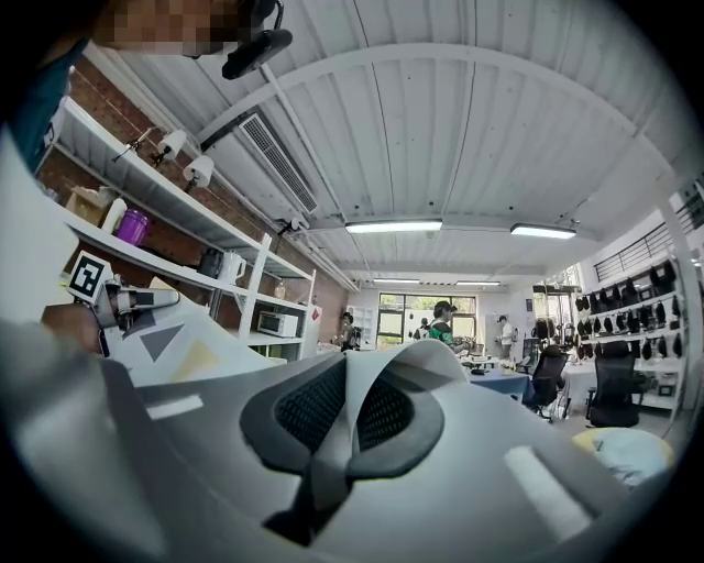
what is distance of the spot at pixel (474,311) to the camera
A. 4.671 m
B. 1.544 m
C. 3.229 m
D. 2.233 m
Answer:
A
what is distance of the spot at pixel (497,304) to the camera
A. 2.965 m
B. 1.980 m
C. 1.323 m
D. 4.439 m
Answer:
D
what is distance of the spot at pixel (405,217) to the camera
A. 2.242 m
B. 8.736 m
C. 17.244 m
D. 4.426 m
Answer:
A
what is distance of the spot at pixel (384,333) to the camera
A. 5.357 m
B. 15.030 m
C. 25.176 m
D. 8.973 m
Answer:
A
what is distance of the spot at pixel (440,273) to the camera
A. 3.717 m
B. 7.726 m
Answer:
A
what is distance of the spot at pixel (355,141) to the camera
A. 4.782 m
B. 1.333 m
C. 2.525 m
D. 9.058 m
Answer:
B
